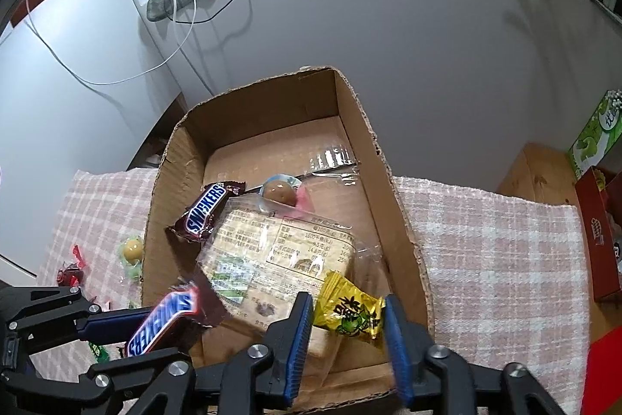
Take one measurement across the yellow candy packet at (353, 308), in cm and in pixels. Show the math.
True size ≈ 2.2 cm
Edge pixels: (345, 335), (360, 290)
Apparent size = √((360 − 345)² + (335 − 290)²) = 47 px
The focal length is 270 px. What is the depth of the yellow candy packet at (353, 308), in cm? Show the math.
Distance = focal length × true size / apparent size = 270 × 2.2 / 47 = 12.6 cm
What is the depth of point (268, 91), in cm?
22.6
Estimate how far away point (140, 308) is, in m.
0.111
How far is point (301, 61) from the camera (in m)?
0.492
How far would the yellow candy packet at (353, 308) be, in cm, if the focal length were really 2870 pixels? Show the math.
Distance = focal length × true size / apparent size = 2870 × 2.2 / 47 = 134.3 cm
